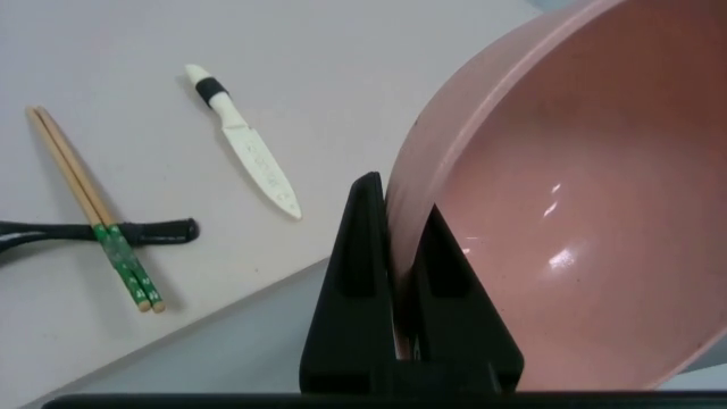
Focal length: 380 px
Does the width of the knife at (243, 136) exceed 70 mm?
no
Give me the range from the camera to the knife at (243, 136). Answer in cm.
33.7 cm, roughly.
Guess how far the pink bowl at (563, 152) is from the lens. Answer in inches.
5.7 in from the camera.
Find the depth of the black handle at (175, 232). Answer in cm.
27.0 cm, roughly.
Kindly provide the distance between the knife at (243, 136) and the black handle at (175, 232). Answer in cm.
It's about 10.9 cm.
